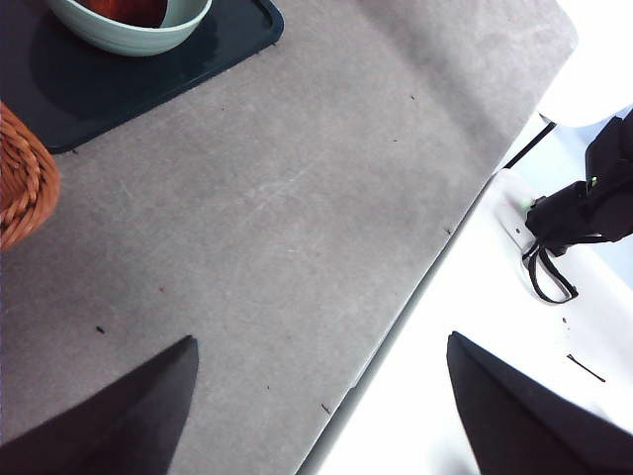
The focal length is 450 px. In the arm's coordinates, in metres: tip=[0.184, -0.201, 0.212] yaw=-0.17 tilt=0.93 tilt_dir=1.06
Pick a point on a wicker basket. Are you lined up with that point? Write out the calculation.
Wicker basket: at (21, 177)
Going straight down, the gripper lands at: (196, 423)
Error right in the image: about -0.115 m
Error up in the image: about 0.104 m
Image right, in the arm's axes = (cos(yaw), sin(yaw)) = (cos(-0.17), sin(-0.17)) = (0.986, -0.169)
Image up, in the arm's axes = (-sin(yaw), cos(yaw)) = (0.169, 0.986)
Move = error right * image right + error up * image up = -0.115 * (0.986, -0.169) + 0.104 * (0.169, 0.986) = (-0.096, 0.122) m
New position = tip + move = (0.184, -0.201) + (-0.096, 0.122) = (0.088, -0.079) m
Distance to move = sqrt((-0.096)^2 + 0.122^2) = 0.155 m
Lined up (within 0.02 m)? 0.155 >= 0.02, so no
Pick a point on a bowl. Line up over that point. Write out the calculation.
Bowl: at (130, 30)
Going straight down, the gripper lands at: (196, 423)
Error right in the image: about -0.087 m
Error up in the image: about 0.228 m
Image right, in the arm's axes = (cos(yaw), sin(yaw)) = (cos(-0.17), sin(-0.17)) = (0.986, -0.169)
Image up, in the arm's axes = (-sin(yaw), cos(yaw)) = (0.169, 0.986)
Move = error right * image right + error up * image up = -0.087 * (0.986, -0.169) + 0.228 * (0.169, 0.986) = (-0.047, 0.240) m
New position = tip + move = (0.184, -0.201) + (-0.047, 0.240) = (0.137, 0.039) m
Distance to move = sqrt((-0.047)^2 + 0.240^2) = 0.245 m
Lined up to begin with (within 0.02 m)? 0.245 >= 0.02, so no
